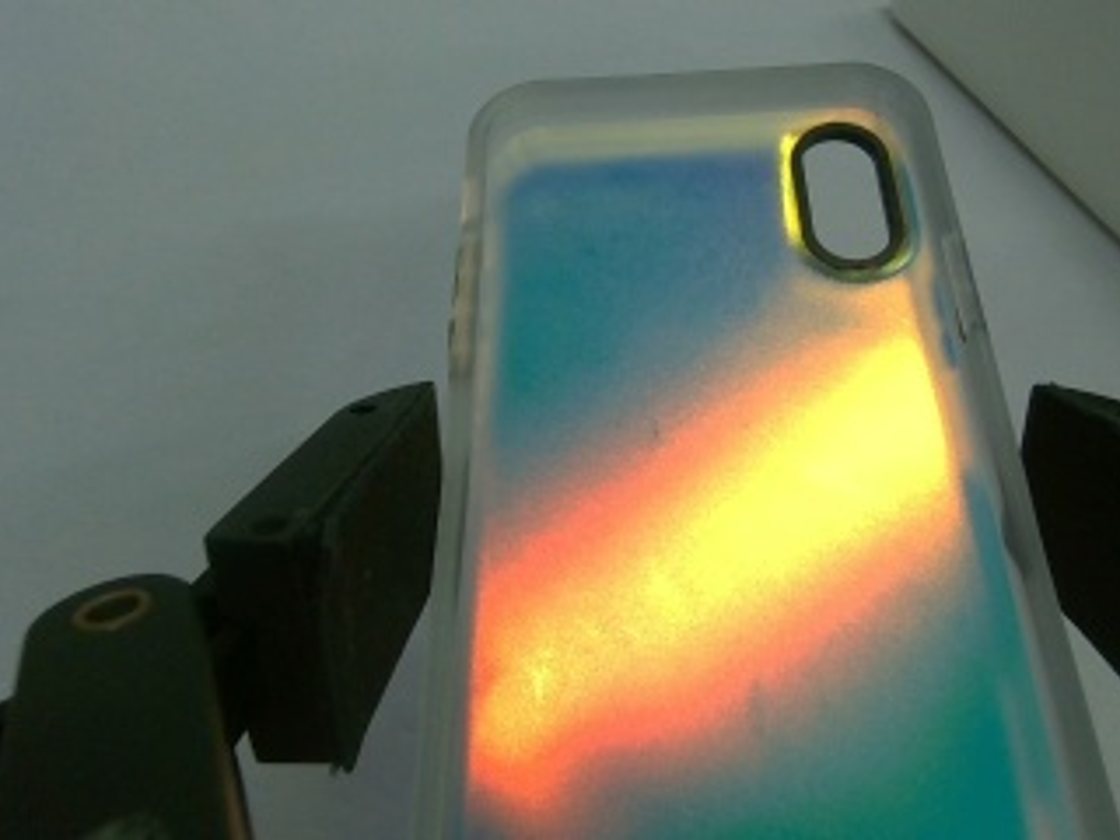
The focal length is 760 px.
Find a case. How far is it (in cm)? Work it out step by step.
Pixel: (715, 491)
Opposite edges: (446, 451), (1013, 451)
Apparent span = 1013 - 446 = 567 px
True span ≈ 6.5 cm
Distance from the camera = focal length × true span / apparent span = 760 × 6.5 / 567 = 8.7 cm
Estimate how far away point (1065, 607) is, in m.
0.09
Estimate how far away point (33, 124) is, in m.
0.17
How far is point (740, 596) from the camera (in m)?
0.08
